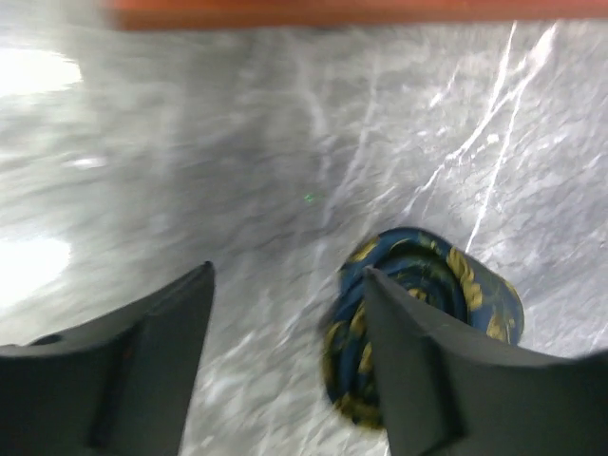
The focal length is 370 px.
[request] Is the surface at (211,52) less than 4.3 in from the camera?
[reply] no
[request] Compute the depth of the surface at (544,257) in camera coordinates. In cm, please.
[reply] 27.2 cm
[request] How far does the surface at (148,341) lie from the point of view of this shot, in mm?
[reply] 88 mm
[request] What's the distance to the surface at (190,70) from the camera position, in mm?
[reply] 136 mm
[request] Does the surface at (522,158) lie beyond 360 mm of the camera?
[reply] no
